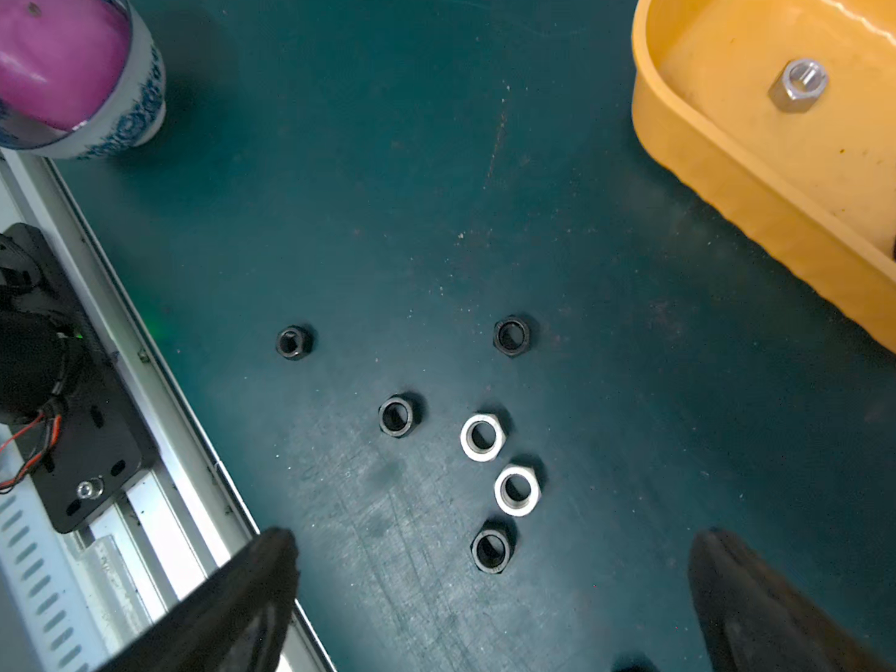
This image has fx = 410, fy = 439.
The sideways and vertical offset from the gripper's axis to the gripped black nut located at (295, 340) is 11.9 centimeters left and 3.7 centimeters down.
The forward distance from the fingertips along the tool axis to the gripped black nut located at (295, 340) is 16.2 centimeters.
